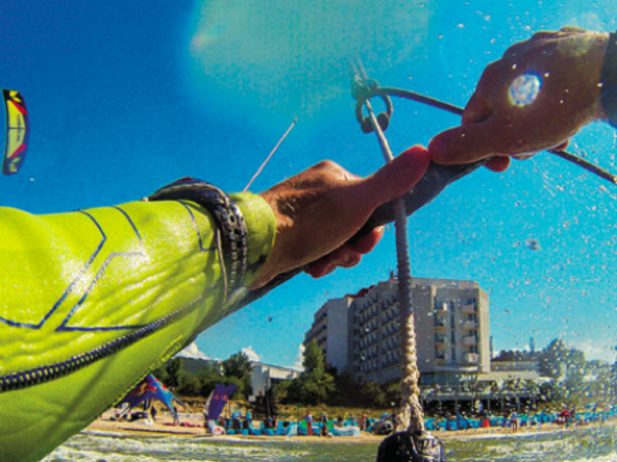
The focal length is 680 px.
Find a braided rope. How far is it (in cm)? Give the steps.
Location: (406, 307)
Endpoints: (368, 101), (415, 430)
Apparent size = √((415 - 368)² + (430 - 101)²) = 332 px
Actual size ≈ 42.0 cm
Distance = focal length · actual size / apparent size = 680 · 42.0 / 332 = 86.0 cm
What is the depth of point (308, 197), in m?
0.769
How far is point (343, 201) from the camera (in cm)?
77.5
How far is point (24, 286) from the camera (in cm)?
64.3
